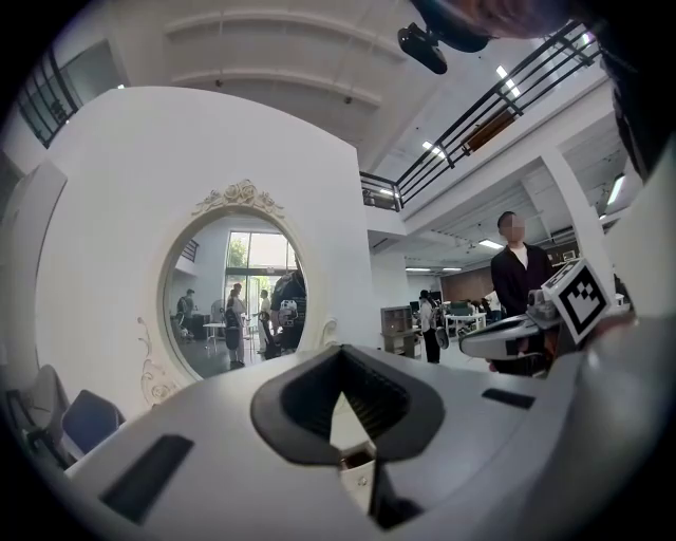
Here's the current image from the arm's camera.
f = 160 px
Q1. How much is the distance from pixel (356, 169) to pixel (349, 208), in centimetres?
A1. 25.4 centimetres

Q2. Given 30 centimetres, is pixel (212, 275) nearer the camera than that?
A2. No

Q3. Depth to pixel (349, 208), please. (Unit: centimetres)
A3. 61.4 centimetres

